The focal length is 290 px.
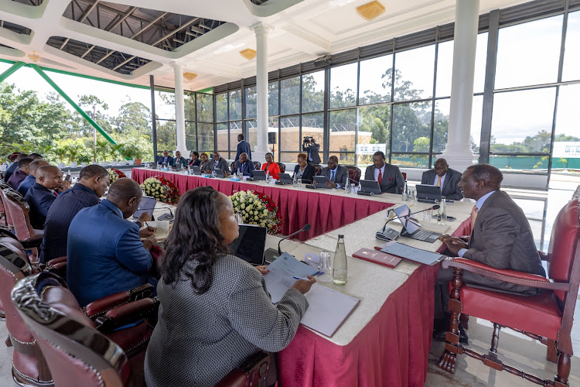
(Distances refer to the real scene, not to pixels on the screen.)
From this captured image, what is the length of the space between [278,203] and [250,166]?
8.39ft

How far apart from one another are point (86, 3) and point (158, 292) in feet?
34.9

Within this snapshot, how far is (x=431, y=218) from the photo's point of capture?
2676 millimetres

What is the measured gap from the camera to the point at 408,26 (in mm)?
7336

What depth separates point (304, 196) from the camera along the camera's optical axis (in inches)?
171

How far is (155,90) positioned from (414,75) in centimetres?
1136

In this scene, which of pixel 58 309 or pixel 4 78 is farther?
pixel 4 78

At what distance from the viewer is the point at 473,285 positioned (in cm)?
177

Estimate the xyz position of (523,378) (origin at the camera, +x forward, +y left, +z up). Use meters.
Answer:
(1.73, -1.37, -1.09)

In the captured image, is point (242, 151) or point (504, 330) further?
point (242, 151)

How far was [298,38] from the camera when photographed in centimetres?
796

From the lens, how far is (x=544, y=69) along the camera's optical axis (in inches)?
249

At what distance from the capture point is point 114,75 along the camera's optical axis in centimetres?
1263

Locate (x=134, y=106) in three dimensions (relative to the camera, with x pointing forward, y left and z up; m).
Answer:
(16.45, 8.74, 4.88)

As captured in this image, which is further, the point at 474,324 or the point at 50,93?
the point at 50,93

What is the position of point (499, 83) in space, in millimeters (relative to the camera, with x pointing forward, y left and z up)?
(6805, -4853, 2557)

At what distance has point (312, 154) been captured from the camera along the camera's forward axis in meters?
7.13

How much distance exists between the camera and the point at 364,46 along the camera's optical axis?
866 cm

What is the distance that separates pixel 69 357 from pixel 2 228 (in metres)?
1.82

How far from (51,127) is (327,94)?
13302 mm

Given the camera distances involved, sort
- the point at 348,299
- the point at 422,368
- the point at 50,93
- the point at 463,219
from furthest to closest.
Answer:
the point at 50,93 > the point at 463,219 > the point at 422,368 > the point at 348,299

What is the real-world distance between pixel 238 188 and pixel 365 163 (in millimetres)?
5246

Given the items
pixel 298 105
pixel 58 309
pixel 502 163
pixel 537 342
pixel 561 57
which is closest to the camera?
pixel 58 309
